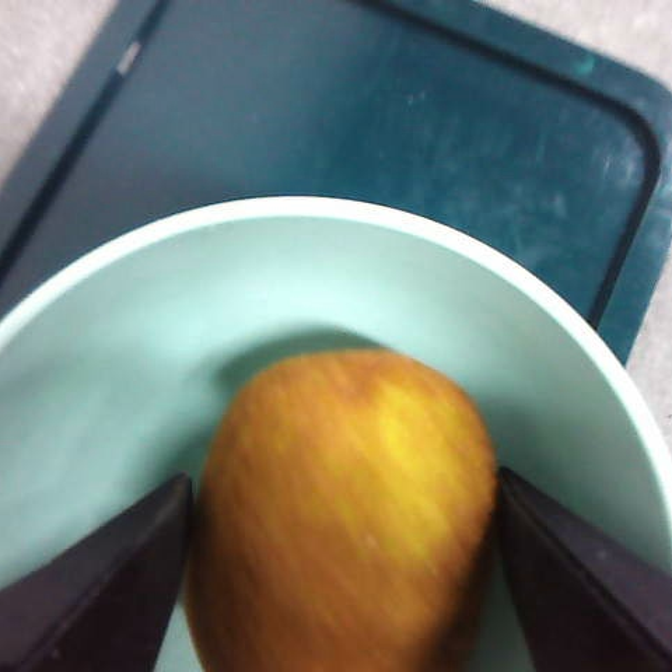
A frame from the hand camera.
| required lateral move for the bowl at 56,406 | Left |
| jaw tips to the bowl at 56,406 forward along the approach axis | 0.5 centimeters |
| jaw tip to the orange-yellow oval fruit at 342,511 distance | 2.3 centimeters |
